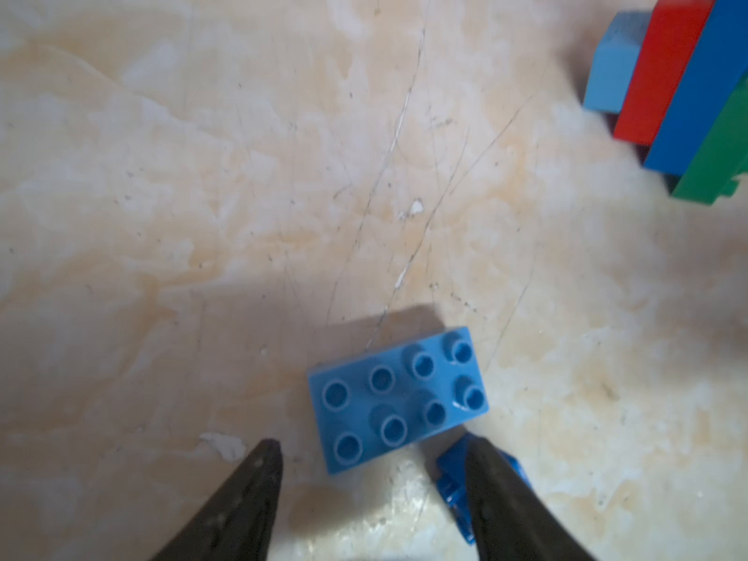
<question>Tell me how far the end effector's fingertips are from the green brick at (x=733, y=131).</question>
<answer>21.6cm</answer>
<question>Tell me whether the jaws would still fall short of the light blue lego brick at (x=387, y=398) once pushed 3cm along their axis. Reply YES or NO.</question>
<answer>NO</answer>
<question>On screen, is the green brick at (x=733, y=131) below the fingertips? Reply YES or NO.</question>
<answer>NO</answer>
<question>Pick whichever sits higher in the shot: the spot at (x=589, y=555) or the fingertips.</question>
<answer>The fingertips</answer>
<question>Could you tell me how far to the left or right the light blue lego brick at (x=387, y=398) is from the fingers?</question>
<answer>Right 0.5cm</answer>
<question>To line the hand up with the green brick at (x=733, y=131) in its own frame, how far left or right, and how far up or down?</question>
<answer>Right 17.4cm; up 7.9cm</answer>
